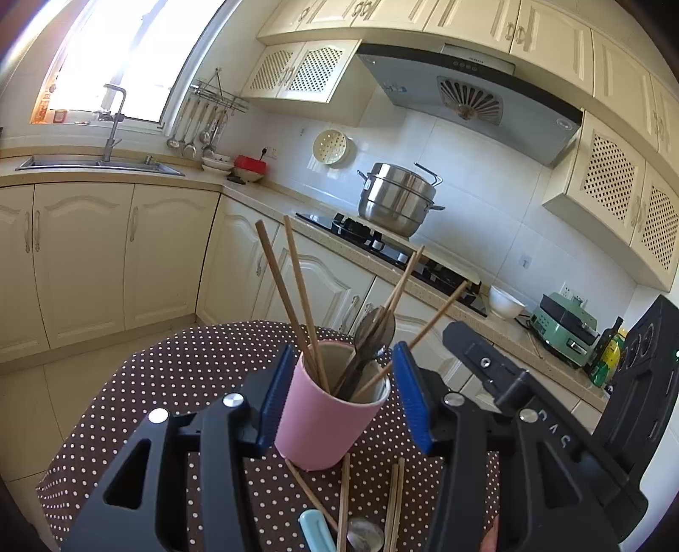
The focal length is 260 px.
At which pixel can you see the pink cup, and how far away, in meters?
(327, 421), 0.181 meters

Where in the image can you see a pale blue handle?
[316, 531]

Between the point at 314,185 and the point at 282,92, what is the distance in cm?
61.4

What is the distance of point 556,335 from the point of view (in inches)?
25.61

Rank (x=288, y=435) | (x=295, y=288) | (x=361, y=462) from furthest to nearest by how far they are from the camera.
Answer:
(x=295, y=288) > (x=361, y=462) > (x=288, y=435)

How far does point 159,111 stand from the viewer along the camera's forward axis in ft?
3.252

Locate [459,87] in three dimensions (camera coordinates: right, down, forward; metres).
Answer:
(0.478, -0.798, 0.753)

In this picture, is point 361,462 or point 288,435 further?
point 361,462

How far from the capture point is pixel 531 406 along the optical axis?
75 millimetres

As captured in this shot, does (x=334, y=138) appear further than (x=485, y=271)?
Yes

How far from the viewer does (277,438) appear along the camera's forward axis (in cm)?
21.8

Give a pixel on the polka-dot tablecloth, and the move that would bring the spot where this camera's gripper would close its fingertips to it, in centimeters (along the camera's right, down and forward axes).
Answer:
[178,374], offset (-18.6, 6.8, 11.3)

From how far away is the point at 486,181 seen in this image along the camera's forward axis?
3.452 ft

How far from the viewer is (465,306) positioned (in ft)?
2.370

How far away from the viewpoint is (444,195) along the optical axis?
3.818 feet

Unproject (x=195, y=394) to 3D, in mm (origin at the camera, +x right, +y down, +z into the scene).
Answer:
(-158, 119, 233)

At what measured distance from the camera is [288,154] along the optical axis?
5.091 ft

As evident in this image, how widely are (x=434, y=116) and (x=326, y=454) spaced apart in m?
1.469

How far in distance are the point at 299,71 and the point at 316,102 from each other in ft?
0.959

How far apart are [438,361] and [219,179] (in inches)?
51.13

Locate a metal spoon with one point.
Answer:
[376, 331]
